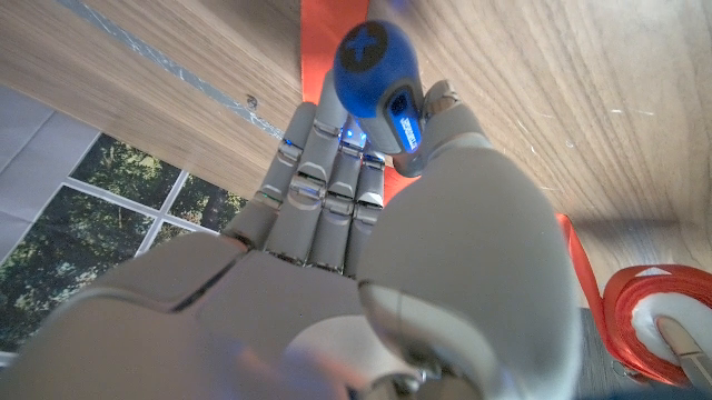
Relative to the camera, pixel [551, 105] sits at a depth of 6.7in.
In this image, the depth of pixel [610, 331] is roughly 9.8in.
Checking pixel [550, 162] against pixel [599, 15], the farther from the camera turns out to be pixel [550, 162].
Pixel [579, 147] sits 7.7in from the camera.
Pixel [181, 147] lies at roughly 14.0in from the camera.
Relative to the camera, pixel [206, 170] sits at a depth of 16.1in.
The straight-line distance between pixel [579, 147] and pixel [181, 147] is 18.1in.
